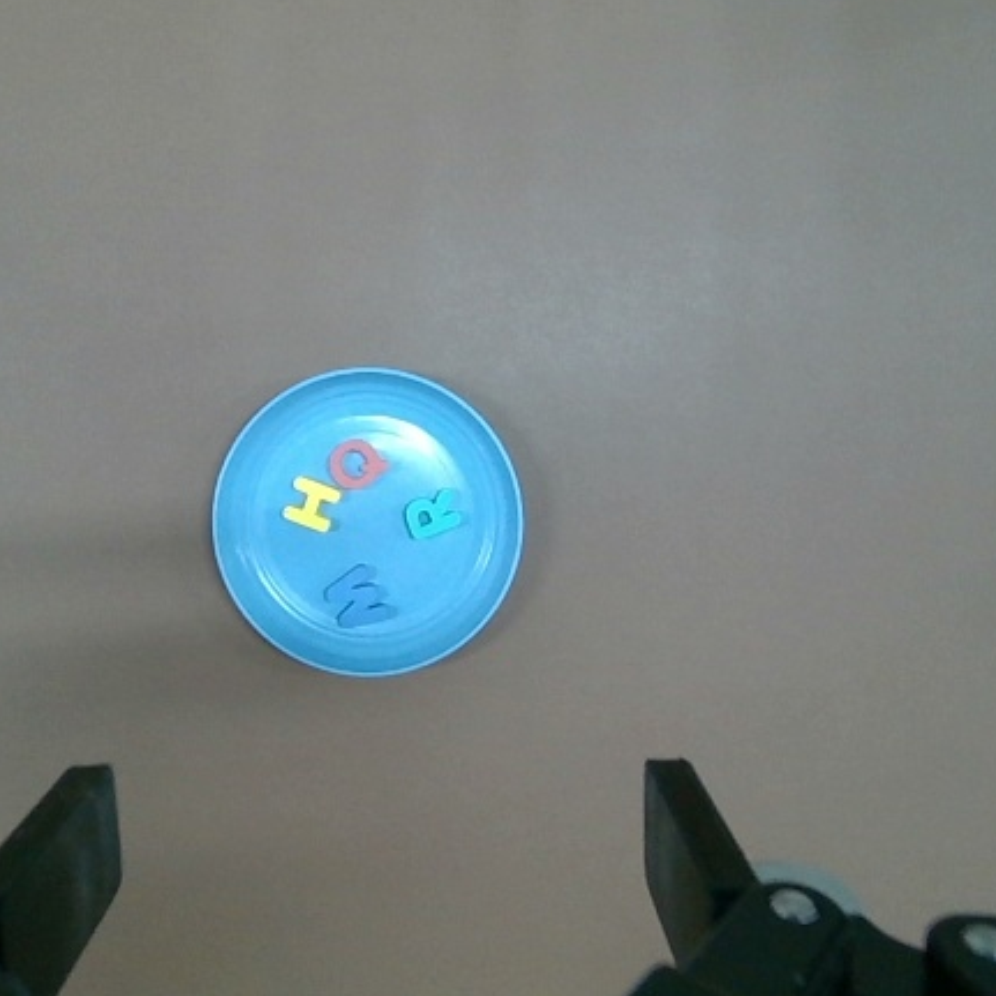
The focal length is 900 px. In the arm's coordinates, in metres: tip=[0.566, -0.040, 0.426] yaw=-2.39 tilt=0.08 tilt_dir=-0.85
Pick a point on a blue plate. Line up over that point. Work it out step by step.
Blue plate: pixel (472, 470)
Going straight down, the gripper lands at: (418, 514)
Gap right in the image ~ 0.035 m
Gap up in the image ~ 0.029 m
Image right, in the arm's axes = (cos(yaw), sin(yaw)) = (cos(-2.39), sin(-2.39)) = (-0.731, -0.683)
Image up, in the arm's axes = (-sin(yaw), cos(yaw)) = (0.683, -0.731)
Move = gap right * image right + gap up * image up = 0.035 * (-0.731, -0.683) + 0.029 * (0.683, -0.731) = (-0.006, -0.045) m
Goal = tip + move = (0.566, -0.040) + (-0.006, -0.045) = (0.560, -0.085) m
Distance to move = sqrt((-0.006)**2 + (-0.045)**2) = 0.045 m
Lined up before the move (within 0.02 m)? 0.045 >= 0.02, so no
